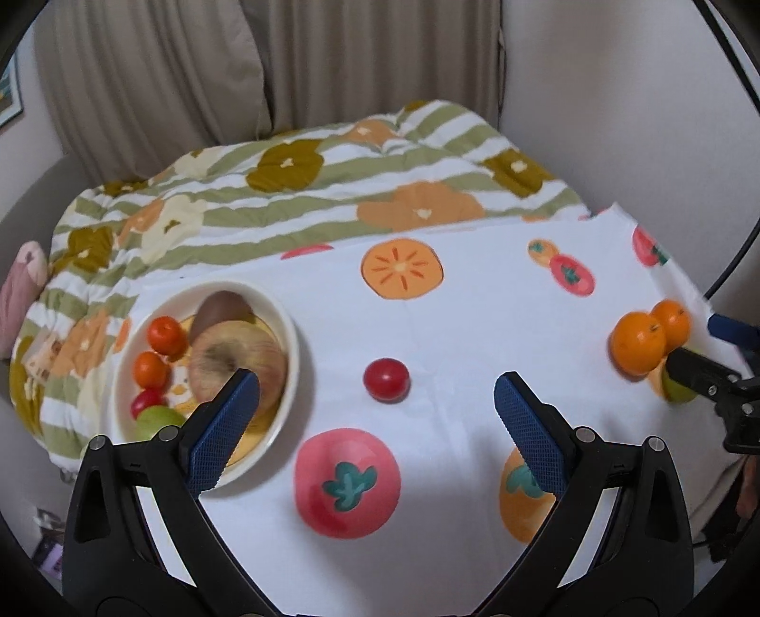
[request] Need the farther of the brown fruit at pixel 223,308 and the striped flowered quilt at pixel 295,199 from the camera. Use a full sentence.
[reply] Of the brown fruit at pixel 223,308 and the striped flowered quilt at pixel 295,199, the more distant from the viewpoint is the striped flowered quilt.
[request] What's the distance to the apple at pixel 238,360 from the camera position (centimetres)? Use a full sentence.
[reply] Along the camera's viewing axis, the apple at pixel 238,360 is 16.7cm out.
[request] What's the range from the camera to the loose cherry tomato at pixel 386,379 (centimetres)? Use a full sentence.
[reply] The camera is separated from the loose cherry tomato at pixel 386,379 by 19.8cm.
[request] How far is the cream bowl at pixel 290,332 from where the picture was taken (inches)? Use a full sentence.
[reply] In this image, the depth of the cream bowl at pixel 290,332 is roughly 8.4in.
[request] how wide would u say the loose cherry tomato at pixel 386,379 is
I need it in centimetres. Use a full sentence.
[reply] To grasp the loose cherry tomato at pixel 386,379, the gripper must open about 3.4cm.
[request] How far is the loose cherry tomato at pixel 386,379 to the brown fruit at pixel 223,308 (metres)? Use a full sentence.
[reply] A string stretched from the loose cherry tomato at pixel 386,379 to the brown fruit at pixel 223,308 would measure 0.148m.
